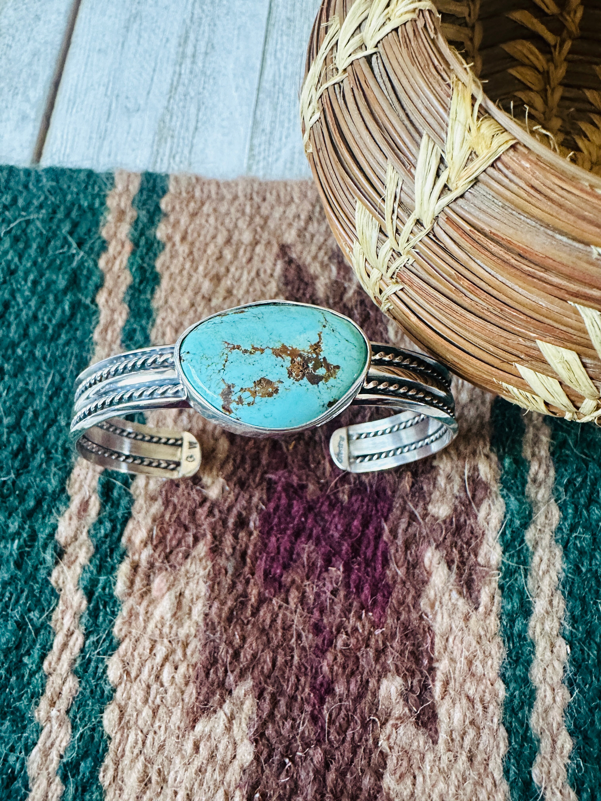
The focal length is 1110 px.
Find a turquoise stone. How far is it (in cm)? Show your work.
Location: (274, 362)
Opposite edges: (181, 365), (367, 359)
Size in pixels = √((367 - 181)² + (365 - 359)²) = 186 px
True size ≈ 3.0 cm
Depth = focal length × true size / size in pixels = 1110 × 3.0 / 186 = 17.9 cm
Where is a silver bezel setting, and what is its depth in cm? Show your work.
Location: (261, 430)
Opposite edges: (184, 388), (367, 371)
Size in pixels = √((367 - 184)² + (388 - 371)²) = 184 px
True size ≈ 3.0 cm
Depth = focal length × true size / size in pixels = 1110 × 3.0 / 184 = 18.1 cm
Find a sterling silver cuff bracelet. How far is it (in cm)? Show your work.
Location: (266, 390)
Opposite edges: (77, 396), (449, 384)
Size in pixels = √((449 - 77)² + (396 - 384)²) = 372 px
True size ≈ 6.1 cm
Depth = focal length × true size / size in pixels = 1110 × 6.1 / 372 = 18.2 cm
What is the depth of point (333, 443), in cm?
21.0
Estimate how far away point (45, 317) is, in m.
0.220
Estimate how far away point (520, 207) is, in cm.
15.4
